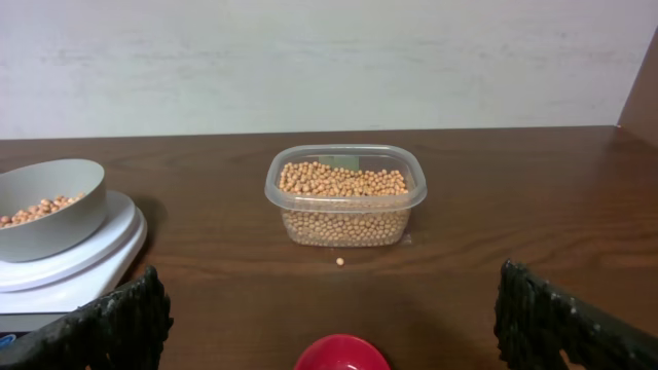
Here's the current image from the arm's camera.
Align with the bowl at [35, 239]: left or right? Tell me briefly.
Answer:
Going by the photo, left.
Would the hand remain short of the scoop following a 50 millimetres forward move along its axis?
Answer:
yes
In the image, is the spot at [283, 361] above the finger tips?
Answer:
No.
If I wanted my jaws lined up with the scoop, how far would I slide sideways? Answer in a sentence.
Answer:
My estimate is 10 millimetres right.
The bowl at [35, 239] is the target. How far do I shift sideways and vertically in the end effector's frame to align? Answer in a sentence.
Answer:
To center the bowl at [35, 239] on the tool axis, the gripper moves 237 millimetres left and 82 millimetres down.
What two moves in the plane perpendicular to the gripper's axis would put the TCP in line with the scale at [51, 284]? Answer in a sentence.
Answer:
Move the gripper 238 millimetres left and 127 millimetres down.
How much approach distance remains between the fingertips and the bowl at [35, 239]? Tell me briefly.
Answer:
Approximately 151 millimetres.
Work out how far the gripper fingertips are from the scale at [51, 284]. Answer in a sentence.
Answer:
It measures 309 millimetres.
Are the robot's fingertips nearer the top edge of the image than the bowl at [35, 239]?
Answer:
No.
